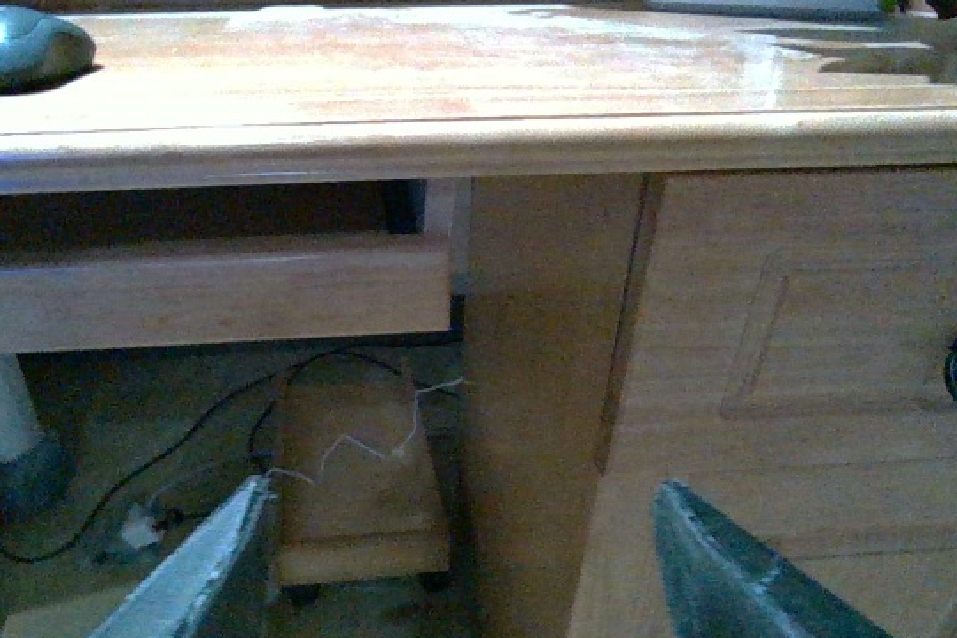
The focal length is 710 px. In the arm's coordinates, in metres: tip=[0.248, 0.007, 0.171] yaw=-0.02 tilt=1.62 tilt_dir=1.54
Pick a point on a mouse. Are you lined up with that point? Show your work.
Mouse: pixel (2, 46)
Where the gripper would land if lowered vertically: (454, 535)
Error right in the picture: about -0.212 m
Error up in the picture: about 0.316 m
Picture right, in the arm's axes = (cos(yaw), sin(yaw)) = (cos(-0.02), sin(-0.02)) = (1.000, -0.020)
Picture up, in the arm's axes = (-sin(yaw), cos(yaw)) = (0.020, 1.000)
Move = error right * picture right + error up * picture up = -0.212 * (1.000, -0.020) + 0.316 * (0.020, 1.000) = (-0.206, 0.320) m
Target = tip + move = (0.248, 0.007) + (-0.206, 0.320) = (0.042, 0.327) m
Length of the move = sqrt((-0.206)^2 + 0.320^2) = 0.381 m
Lined up (within 0.02 m)? 0.381 >= 0.02, so no
